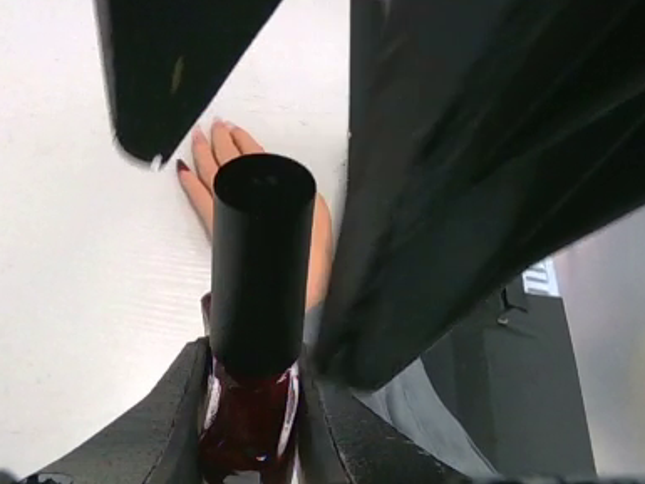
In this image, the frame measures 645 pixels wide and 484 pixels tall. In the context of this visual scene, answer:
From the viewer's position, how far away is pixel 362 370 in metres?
0.087

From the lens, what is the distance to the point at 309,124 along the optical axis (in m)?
0.573

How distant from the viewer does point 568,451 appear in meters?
0.444

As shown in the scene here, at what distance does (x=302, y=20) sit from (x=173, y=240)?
29.5 cm

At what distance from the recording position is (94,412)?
383 millimetres

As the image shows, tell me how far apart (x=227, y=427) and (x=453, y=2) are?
0.261 feet

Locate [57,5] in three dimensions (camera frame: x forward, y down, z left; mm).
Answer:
(590, -215, 241)

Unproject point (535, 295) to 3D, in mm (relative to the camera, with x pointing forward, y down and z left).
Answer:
(515, 42, -161)

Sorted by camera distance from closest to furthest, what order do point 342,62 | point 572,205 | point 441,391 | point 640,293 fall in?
point 572,205, point 441,391, point 640,293, point 342,62

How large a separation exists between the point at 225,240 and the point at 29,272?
381mm

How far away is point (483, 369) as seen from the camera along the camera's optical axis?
467 millimetres

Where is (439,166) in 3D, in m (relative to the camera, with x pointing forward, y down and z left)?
(0.063, -0.007, -0.011)

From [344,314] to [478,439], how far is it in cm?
38.7

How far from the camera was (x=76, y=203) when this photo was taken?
1.536 feet

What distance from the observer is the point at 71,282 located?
431 mm

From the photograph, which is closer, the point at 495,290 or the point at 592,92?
the point at 592,92

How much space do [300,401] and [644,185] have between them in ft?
0.219

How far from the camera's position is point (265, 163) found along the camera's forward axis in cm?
9.5

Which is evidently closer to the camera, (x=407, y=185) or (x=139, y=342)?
(x=407, y=185)

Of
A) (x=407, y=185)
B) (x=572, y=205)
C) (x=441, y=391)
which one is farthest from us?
(x=441, y=391)

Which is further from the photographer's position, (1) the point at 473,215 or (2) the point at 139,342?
(2) the point at 139,342

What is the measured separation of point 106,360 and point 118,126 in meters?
0.317

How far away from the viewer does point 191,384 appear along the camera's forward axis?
115mm
